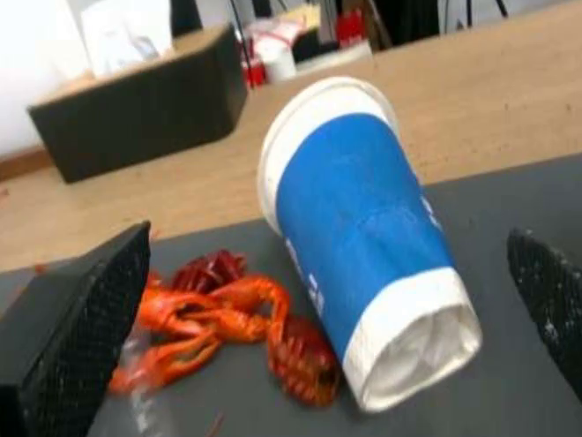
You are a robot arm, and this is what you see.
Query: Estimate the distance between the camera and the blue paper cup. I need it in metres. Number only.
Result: 0.192
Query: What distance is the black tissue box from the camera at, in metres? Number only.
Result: 0.468
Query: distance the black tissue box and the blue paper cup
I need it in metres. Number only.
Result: 0.355
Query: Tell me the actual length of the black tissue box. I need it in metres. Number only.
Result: 0.241
